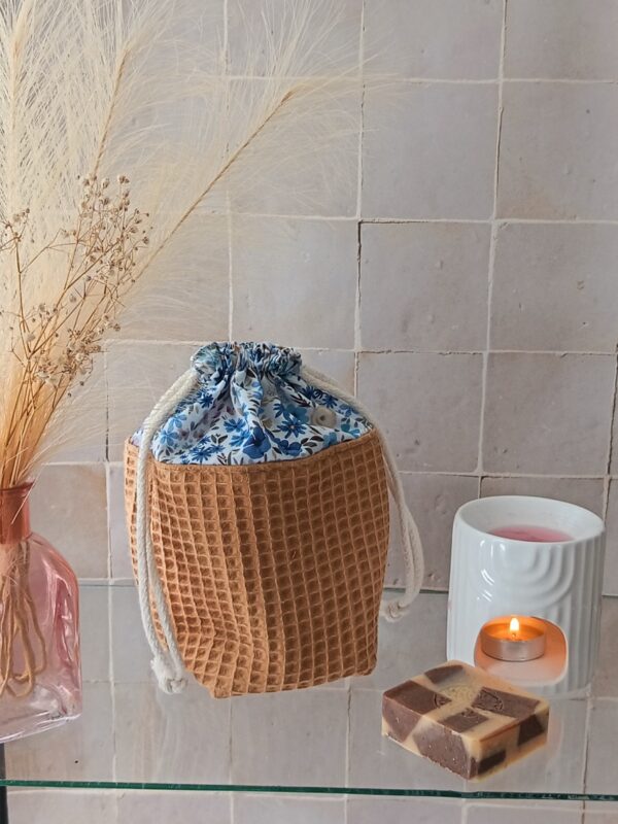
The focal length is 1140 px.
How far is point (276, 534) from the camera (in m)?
0.660
